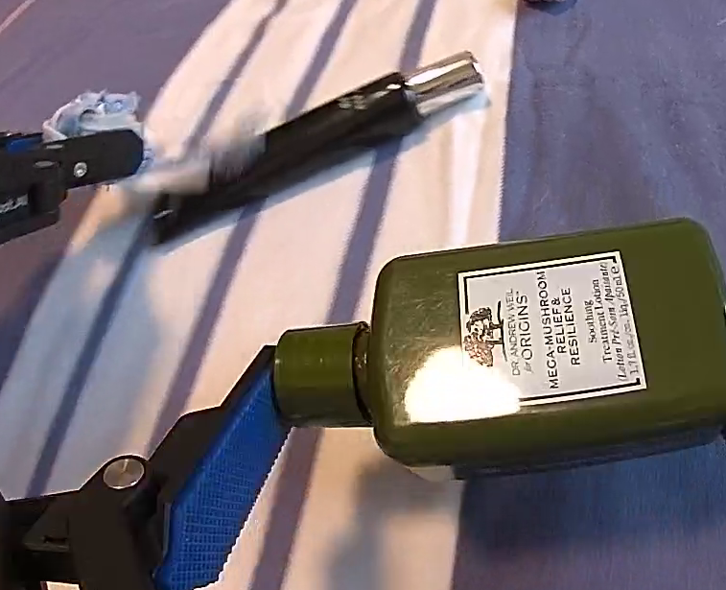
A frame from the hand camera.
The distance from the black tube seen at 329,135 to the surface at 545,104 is 8.5 cm.
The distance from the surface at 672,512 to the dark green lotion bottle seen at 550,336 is 6.5 cm.
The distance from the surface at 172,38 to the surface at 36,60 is 17.8 cm.
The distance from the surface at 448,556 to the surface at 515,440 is 5.9 cm.
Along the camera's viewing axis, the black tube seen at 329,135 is 22.3 cm out.
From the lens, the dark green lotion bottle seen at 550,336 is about 9.5 cm away.
